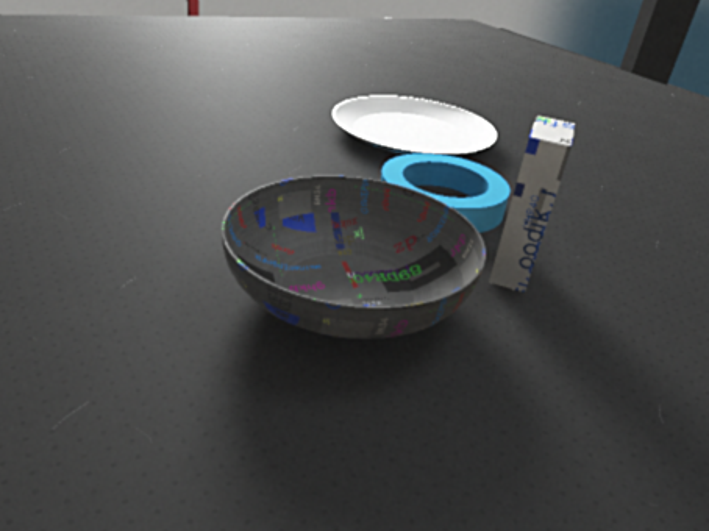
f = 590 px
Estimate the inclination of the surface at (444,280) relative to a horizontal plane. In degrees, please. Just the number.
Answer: 36
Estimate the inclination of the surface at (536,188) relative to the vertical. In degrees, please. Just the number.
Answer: 0
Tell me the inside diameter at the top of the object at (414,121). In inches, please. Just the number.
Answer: 7.0
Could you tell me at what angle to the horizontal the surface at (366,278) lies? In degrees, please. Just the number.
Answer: 0
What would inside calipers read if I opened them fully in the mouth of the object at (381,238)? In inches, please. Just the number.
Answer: 6.3
